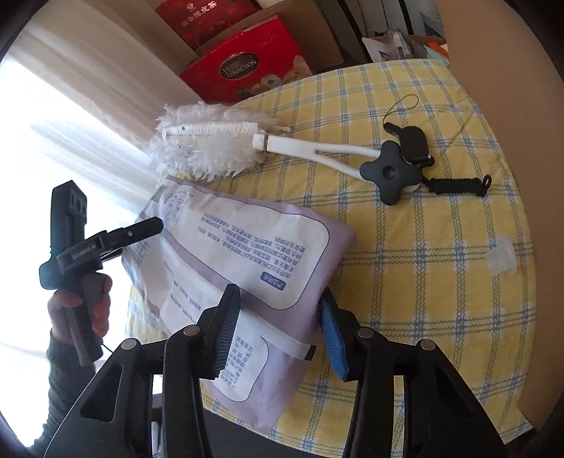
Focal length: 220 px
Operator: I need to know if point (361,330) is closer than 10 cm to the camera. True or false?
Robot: True
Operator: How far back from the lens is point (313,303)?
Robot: Around 10.8 cm.
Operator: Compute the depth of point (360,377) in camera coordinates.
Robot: It's 6.0 cm away.
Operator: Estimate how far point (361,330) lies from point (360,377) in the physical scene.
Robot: Somewhere around 2.1 cm.
